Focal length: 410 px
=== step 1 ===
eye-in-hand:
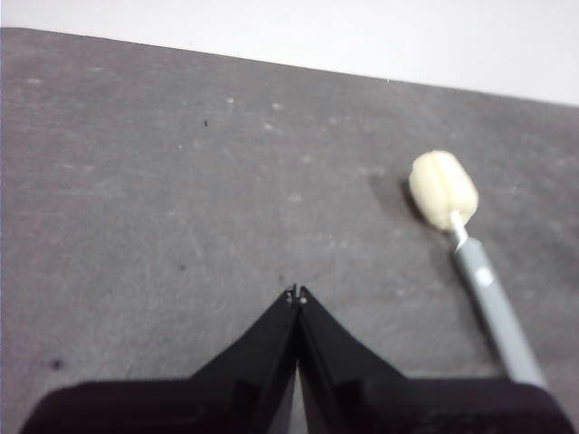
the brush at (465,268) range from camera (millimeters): 342
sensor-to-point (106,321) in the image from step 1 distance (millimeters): 252
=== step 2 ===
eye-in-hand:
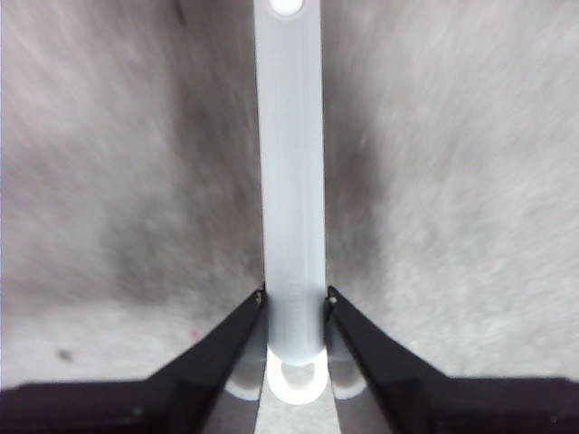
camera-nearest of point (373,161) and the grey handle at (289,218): grey handle at (289,218)
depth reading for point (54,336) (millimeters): 140
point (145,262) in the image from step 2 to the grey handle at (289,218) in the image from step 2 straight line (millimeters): 62
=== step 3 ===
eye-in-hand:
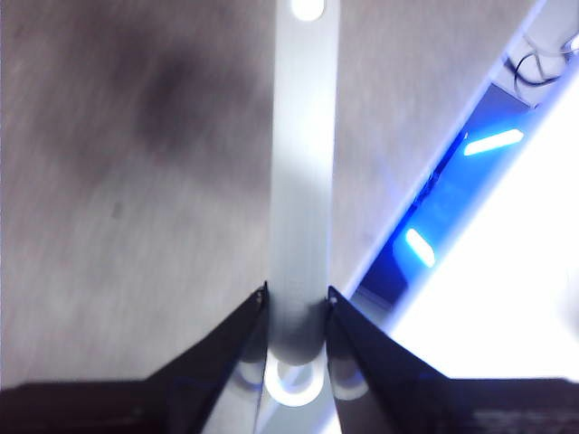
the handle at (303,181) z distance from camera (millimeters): 110
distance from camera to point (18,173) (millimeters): 255
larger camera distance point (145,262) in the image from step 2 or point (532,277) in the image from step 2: point (532,277) in the image from step 2
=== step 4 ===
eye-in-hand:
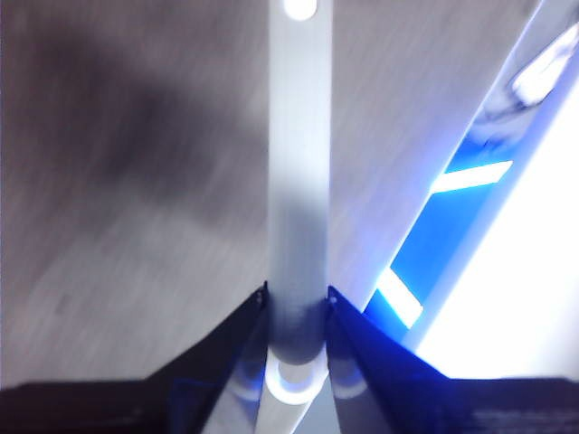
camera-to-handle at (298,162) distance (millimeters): 109
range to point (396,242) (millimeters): 242
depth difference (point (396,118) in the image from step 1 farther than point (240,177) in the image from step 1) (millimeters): 207
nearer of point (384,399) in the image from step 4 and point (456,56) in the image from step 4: point (384,399) in the image from step 4
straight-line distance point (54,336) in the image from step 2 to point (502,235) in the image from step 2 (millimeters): 169
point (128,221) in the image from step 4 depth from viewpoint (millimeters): 228
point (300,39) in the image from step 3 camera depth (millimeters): 107
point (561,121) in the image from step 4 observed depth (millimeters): 239
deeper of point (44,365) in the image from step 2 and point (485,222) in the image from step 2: point (485,222) in the image from step 2
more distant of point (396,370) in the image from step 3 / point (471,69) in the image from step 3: point (471,69) in the image from step 3
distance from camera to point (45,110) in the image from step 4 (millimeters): 220
